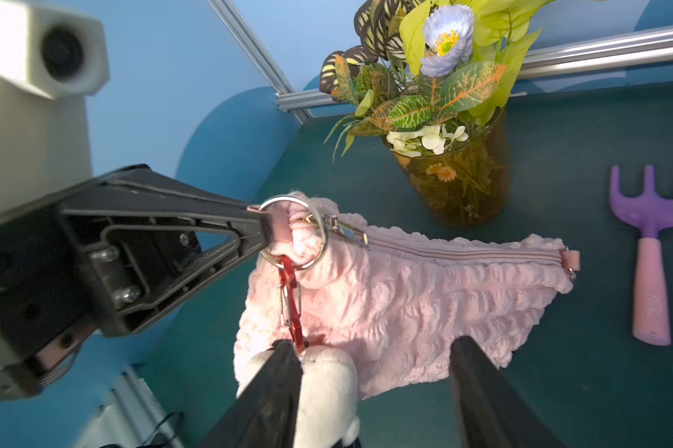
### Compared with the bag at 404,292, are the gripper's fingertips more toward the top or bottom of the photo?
Bottom.

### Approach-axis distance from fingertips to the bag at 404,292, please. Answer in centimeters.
7.7cm.

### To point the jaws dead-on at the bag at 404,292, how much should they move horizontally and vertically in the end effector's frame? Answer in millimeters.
Right 23mm, down 47mm.

